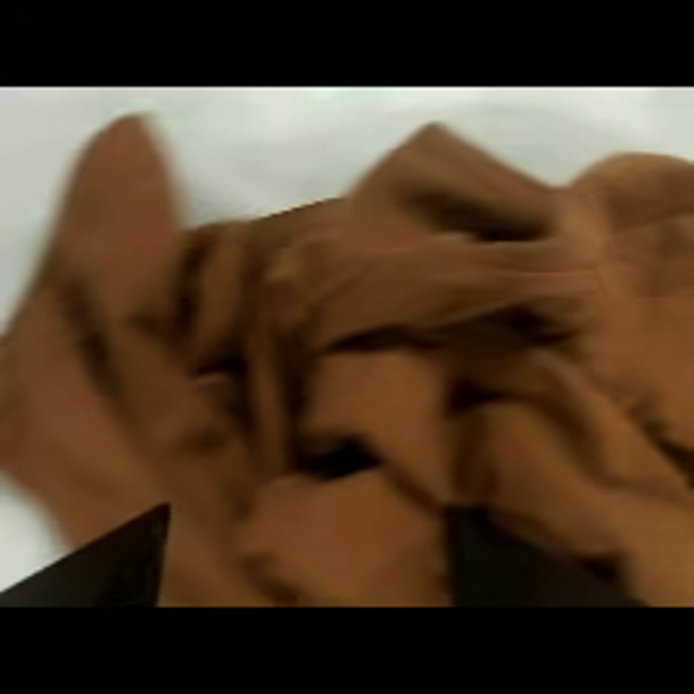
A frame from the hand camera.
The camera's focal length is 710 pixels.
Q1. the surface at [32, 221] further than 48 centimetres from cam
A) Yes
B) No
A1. B

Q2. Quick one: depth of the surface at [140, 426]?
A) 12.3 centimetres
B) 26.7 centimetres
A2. B

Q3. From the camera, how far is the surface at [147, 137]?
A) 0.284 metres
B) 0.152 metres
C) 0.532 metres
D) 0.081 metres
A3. A

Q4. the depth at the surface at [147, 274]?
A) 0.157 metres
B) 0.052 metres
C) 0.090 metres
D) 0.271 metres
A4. D

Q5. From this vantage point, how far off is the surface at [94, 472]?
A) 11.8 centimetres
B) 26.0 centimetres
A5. B

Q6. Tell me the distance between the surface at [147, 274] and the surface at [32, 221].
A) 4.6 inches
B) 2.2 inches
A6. B

